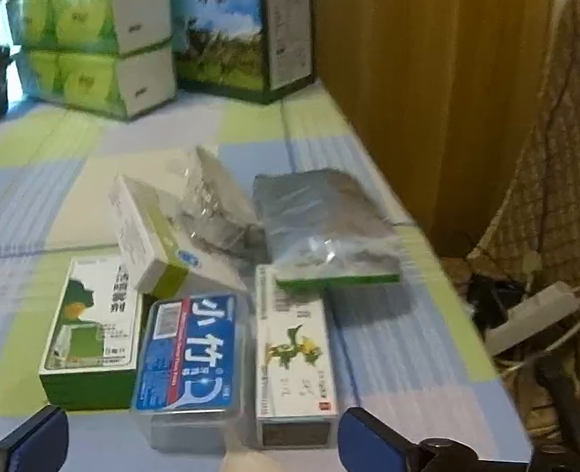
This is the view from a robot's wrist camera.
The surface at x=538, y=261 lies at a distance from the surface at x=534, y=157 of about 175 mm.
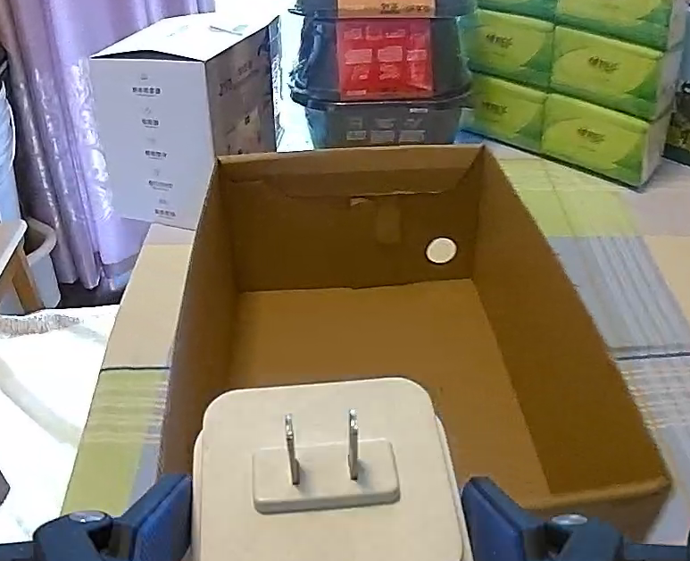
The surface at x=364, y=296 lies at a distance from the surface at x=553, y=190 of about 289 mm.
